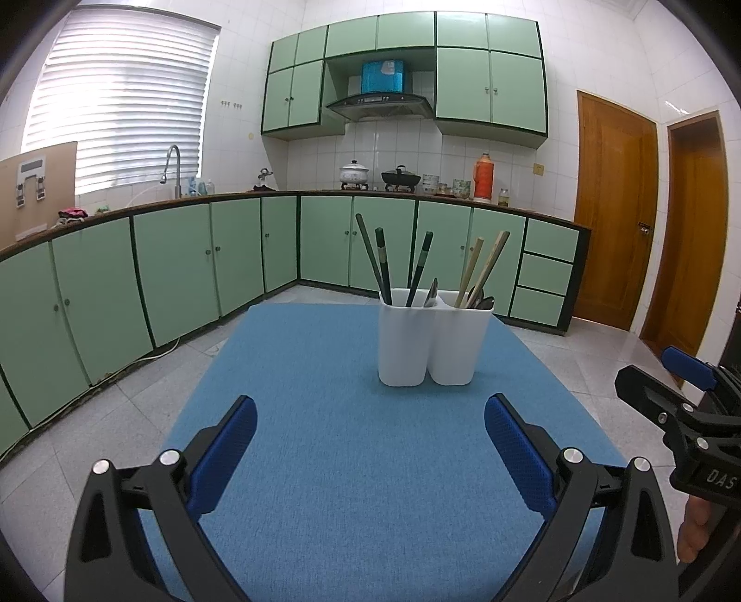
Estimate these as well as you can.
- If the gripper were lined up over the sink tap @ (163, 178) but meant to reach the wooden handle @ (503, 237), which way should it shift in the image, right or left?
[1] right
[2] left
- 1
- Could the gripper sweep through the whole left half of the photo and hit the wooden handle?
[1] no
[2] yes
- 1
